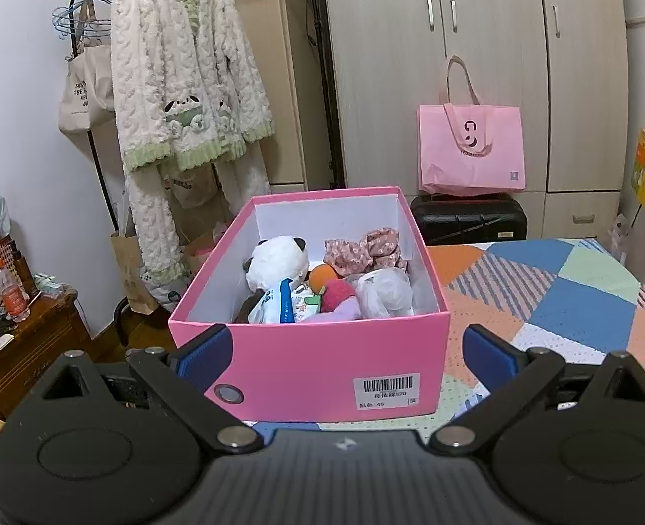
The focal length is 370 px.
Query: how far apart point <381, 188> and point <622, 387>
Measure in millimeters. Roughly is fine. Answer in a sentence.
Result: The Euclidean distance from point <381, 188> to point <622, 387> measures 434 millimeters.
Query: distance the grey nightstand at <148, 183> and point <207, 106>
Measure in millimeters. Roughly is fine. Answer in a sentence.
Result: This photo doesn't show any grey nightstand.
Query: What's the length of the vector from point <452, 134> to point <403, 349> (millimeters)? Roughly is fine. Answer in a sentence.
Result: A straight line from point <452, 134> to point <403, 349> would be 914 millimeters long.
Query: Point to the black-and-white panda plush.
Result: <277, 264>
